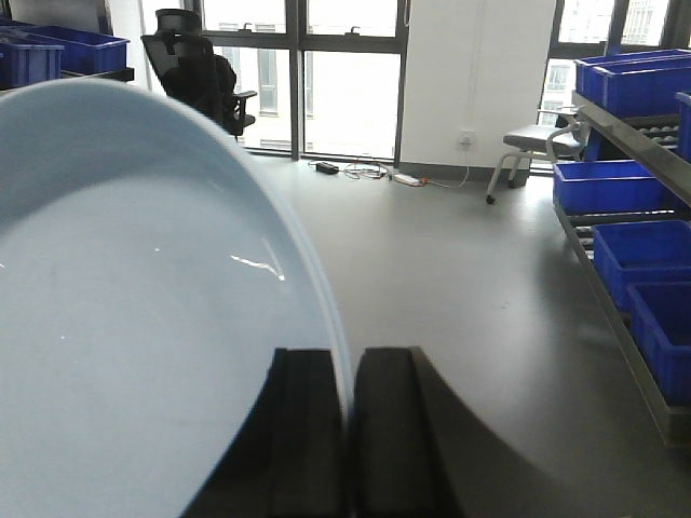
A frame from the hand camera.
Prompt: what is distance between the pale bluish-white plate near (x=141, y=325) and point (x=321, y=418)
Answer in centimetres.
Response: roughly 8.8 cm

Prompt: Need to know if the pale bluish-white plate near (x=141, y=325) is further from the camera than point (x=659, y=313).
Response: No

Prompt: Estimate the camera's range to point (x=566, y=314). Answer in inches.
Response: Roughly 86.3 in from the viewpoint.

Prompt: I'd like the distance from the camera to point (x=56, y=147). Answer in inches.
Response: 6.6 in.

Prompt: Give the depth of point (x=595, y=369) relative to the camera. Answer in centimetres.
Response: Maybe 184.1 cm.

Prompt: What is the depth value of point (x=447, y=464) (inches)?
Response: It's about 2.9 in away.

